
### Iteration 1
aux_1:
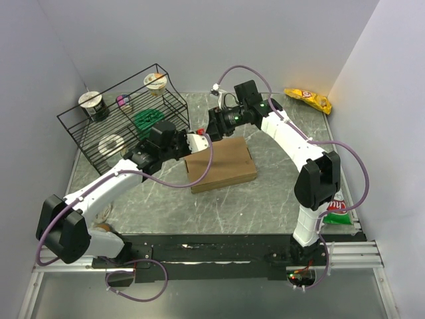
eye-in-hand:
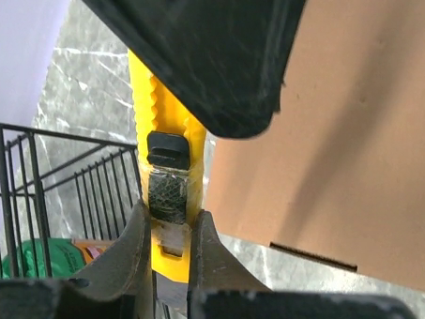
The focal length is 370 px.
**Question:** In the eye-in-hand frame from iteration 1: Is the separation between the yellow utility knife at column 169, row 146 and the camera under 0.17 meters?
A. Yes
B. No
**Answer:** A


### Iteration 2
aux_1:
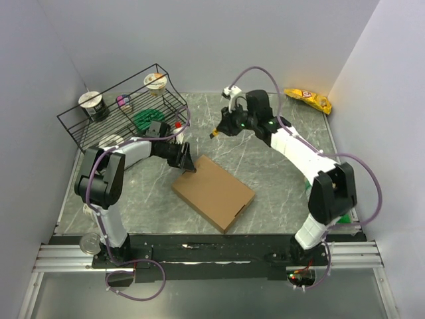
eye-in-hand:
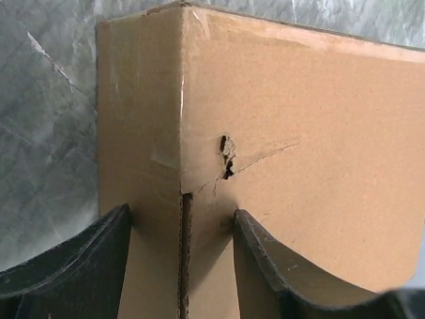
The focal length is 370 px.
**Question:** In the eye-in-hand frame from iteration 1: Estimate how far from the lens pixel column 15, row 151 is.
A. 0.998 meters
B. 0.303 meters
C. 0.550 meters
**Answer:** C

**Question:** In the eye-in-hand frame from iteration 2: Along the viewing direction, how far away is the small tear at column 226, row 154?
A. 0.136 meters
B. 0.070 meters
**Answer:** A

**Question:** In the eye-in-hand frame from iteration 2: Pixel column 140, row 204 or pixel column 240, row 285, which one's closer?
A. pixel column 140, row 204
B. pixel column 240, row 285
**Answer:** B

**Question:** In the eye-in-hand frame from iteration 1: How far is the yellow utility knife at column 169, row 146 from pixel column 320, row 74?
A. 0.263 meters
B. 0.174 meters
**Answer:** B

